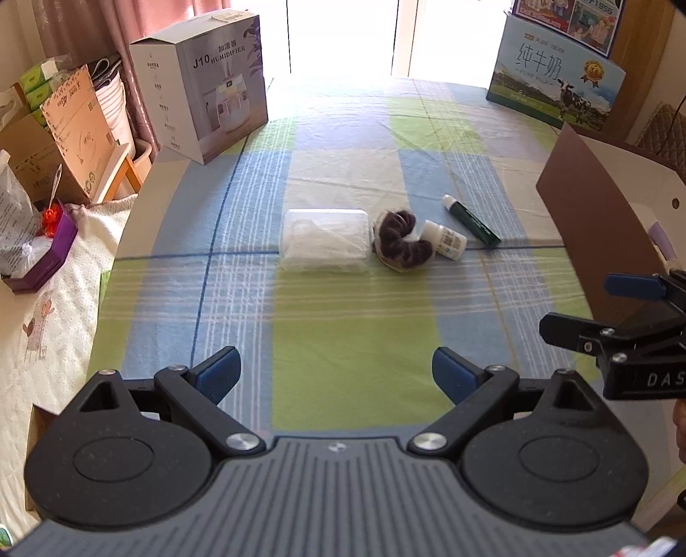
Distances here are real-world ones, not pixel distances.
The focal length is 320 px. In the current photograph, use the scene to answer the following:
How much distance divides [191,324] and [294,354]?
0.321 ft

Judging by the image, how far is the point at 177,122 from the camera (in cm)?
33.9

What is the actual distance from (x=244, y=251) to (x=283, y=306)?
7.4cm

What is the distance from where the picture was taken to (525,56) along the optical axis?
16.39 inches

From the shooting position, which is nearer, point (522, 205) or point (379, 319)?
point (379, 319)

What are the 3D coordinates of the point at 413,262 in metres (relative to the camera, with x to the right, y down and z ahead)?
(0.068, -0.009, 0.278)

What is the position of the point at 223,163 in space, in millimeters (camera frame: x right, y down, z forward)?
(-149, -143, 383)

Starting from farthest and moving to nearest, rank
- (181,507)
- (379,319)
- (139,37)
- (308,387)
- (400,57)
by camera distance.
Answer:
1. (400,57)
2. (139,37)
3. (379,319)
4. (308,387)
5. (181,507)

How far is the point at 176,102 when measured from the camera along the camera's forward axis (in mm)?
309

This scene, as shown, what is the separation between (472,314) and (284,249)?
182 mm

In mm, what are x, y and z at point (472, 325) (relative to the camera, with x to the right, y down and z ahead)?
(123, 48, 269)

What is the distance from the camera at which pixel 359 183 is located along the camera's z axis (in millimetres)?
365

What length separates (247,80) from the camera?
356mm

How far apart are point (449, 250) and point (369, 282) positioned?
8.5 cm

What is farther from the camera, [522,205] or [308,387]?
[522,205]

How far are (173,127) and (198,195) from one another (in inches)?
4.47

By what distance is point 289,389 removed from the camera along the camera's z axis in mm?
235

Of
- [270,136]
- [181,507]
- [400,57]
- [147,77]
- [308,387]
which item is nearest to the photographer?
[181,507]

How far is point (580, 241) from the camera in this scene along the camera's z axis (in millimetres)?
294

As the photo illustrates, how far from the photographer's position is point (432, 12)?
1.103 meters

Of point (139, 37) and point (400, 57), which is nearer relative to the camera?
point (139, 37)

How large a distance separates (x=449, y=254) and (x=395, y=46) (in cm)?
150.5

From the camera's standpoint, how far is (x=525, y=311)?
0.908ft
